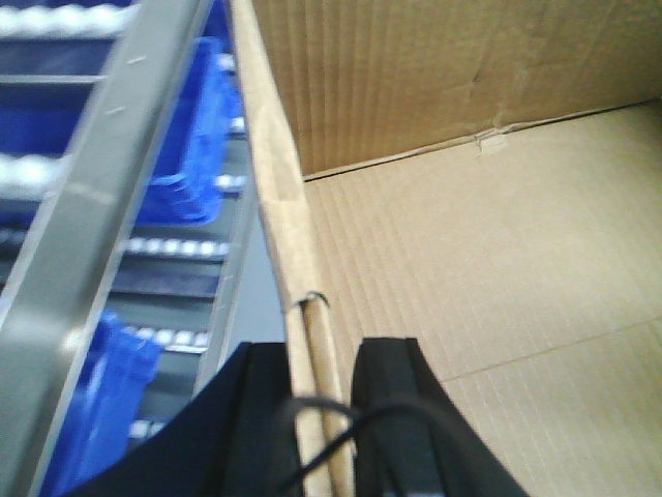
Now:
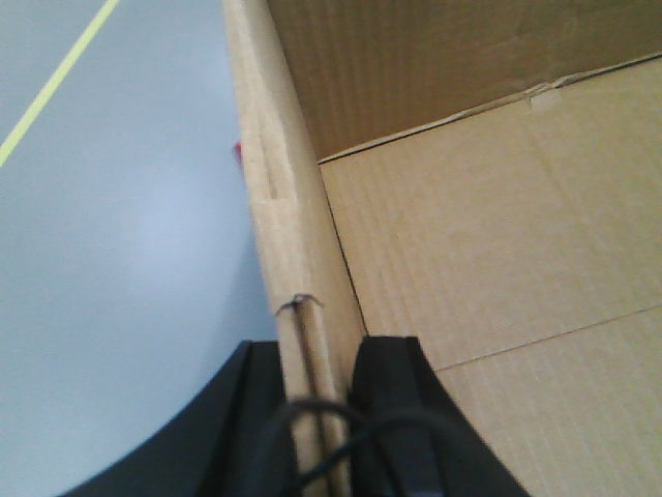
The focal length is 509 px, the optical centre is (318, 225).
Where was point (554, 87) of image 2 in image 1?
[502, 133]
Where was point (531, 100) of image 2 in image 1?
[481, 143]
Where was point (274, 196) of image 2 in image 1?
[283, 198]
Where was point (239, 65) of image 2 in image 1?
[248, 73]
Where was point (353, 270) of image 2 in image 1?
hidden
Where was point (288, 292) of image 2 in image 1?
[301, 289]
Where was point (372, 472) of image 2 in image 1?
on the gripper
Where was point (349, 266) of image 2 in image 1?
hidden
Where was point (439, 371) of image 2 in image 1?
hidden
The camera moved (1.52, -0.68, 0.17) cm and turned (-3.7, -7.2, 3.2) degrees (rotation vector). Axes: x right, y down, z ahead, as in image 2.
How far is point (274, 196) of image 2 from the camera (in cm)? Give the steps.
Same point in image 1: (283, 198)
Lens distortion: small
Without the rotation = (283, 198) rotated by (3.7, 7.2, -3.2) degrees = (345, 165)
Disparity in x = 345 - 274 = 71 px
Pixels from centre = 345 - 318 = 27 px
Depth = (focal length × move right - pixels from centre × move ahead) / disparity = (509 × 1.52 - 27 × 0.17) / 71 = (773.68 - 4.59) / 71 = 769.09 / 71 = 10.8 cm
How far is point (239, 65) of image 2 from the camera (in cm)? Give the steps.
Same point in image 1: (248, 73)
Lens distortion: small
Without the rotation = (248, 73) rotated by (3.7, 7.2, -3.2) degrees = (302, 41)
Disparity in x = 302 - 239 = 63 px
Pixels from centre = 302 - 318 = -16 px
Depth = (focal length × move right - pixels from centre × move ahead) / disparity = (509 × 1.52 - (-16) × 0.17) / 63 = (773.68 - (-2.72)) / 63 = 776.4 / 63 = 12.3 cm
